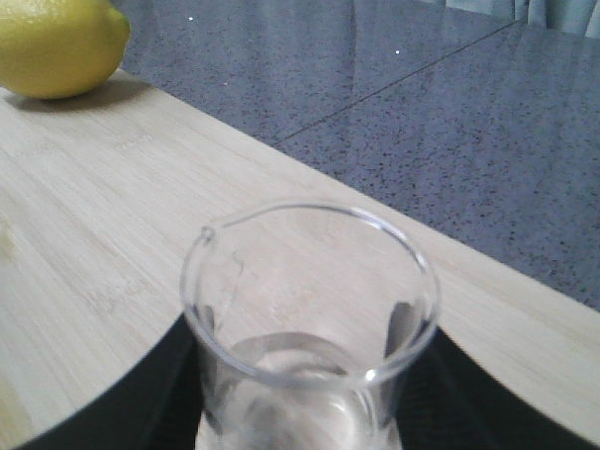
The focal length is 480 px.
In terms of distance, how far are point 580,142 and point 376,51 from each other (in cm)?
18.8

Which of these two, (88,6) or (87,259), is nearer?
(87,259)

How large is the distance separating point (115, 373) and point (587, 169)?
0.247 m

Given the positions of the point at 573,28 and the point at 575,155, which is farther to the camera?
the point at 573,28

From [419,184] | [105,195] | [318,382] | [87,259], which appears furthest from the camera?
[419,184]

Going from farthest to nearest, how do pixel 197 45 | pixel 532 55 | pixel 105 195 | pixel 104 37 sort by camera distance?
pixel 197 45
pixel 532 55
pixel 104 37
pixel 105 195

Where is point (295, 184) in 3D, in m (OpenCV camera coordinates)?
(-0.002, -0.019, 0.223)

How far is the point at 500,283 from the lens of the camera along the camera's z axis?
170mm

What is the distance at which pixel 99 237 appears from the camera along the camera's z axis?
199mm

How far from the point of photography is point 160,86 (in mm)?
361

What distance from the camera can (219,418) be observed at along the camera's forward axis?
0.339ft

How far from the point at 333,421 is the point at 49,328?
0.110 meters

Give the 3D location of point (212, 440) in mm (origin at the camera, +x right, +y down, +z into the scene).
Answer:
(-19, 48, 110)

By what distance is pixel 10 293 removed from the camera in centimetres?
17.6

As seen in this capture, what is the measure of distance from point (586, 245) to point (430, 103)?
152mm

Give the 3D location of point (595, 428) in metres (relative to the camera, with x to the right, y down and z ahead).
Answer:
(0.078, 0.054, 0.129)

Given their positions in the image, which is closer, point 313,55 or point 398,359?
point 398,359

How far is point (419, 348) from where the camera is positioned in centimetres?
9.3

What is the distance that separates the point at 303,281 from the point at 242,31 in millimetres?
395

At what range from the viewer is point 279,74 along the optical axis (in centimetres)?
37.5

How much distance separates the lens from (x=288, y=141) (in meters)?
0.291

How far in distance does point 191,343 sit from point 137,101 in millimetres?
237

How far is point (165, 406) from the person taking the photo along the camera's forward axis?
78mm
